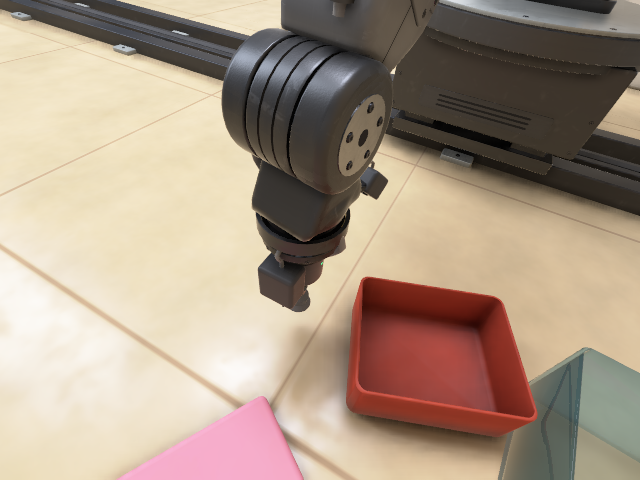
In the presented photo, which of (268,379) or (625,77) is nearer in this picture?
(268,379)

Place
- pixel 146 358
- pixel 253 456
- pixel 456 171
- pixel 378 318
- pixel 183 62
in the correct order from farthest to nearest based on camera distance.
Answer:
pixel 183 62 → pixel 456 171 → pixel 378 318 → pixel 146 358 → pixel 253 456

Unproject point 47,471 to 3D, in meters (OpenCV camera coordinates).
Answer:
(-0.218, 0.185, 0.252)

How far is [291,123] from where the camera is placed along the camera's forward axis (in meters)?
0.148

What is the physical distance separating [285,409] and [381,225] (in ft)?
0.944

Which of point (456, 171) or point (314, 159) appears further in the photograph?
point (456, 171)

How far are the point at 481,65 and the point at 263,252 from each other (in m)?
0.440

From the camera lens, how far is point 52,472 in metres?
0.252

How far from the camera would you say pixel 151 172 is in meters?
0.524

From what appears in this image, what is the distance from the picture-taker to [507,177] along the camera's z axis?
0.601m

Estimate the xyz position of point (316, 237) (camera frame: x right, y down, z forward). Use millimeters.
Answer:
(-2, -2, 218)

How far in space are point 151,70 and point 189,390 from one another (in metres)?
0.830

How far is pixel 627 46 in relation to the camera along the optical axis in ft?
1.289

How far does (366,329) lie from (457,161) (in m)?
0.418

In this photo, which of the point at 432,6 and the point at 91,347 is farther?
the point at 91,347

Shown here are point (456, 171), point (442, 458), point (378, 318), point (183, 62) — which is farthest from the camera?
point (183, 62)

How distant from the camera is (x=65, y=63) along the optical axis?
0.797 meters

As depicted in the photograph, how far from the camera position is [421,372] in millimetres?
328

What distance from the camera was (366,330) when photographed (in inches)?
14.02

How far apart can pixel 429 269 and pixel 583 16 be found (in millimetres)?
410

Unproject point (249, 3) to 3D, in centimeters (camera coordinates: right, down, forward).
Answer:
(-31.2, -104.8, 139.8)

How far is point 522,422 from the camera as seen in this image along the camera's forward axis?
25.5cm

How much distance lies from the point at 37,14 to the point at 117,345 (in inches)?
48.65
